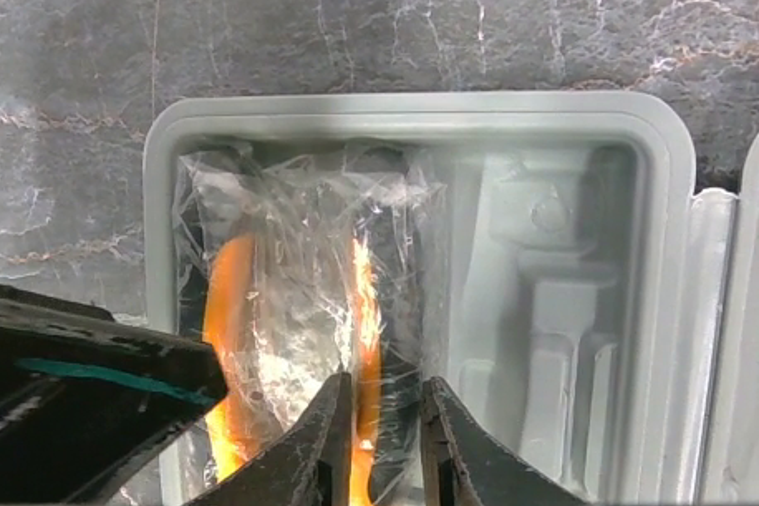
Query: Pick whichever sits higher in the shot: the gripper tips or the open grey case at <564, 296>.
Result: the open grey case at <564, 296>
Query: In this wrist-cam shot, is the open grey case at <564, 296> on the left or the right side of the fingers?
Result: right
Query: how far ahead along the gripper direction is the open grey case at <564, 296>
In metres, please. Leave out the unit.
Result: 0.020
